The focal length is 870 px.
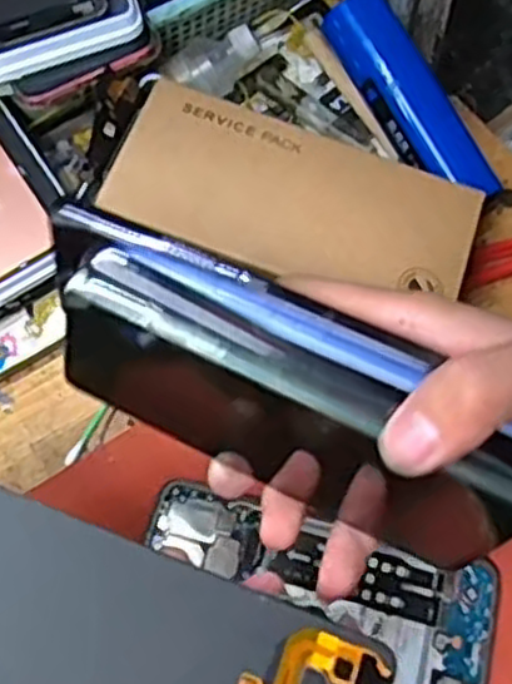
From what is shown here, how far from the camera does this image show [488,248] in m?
0.477

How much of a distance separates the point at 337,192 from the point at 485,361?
18.4 cm

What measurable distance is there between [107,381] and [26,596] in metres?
0.083

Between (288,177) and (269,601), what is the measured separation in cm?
20.2

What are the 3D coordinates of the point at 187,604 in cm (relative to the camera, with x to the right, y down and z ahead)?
(-2.1, 8.1, 28.1)

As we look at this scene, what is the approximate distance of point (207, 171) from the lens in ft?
1.323

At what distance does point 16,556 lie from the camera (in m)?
0.275

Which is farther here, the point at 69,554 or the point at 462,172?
the point at 462,172

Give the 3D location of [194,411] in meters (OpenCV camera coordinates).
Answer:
(-0.023, 0.025, 0.331)

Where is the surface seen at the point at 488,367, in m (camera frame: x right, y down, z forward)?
(0.065, 0.007, 0.245)

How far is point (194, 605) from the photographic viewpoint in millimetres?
281

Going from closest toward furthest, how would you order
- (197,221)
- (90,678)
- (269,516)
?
(90,678)
(269,516)
(197,221)

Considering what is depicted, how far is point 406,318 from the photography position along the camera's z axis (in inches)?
11.75

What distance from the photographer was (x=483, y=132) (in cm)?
50.5

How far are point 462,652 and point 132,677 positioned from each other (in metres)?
0.178

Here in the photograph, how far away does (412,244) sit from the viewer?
0.403 meters

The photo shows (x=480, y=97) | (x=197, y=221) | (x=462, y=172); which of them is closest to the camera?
(x=197, y=221)

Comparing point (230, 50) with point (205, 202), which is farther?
point (230, 50)

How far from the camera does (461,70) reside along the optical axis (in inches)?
28.64

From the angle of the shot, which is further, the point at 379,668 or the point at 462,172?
the point at 462,172

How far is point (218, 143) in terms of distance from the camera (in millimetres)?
409

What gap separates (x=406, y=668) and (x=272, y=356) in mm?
192

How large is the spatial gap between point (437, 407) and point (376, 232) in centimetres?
17.1
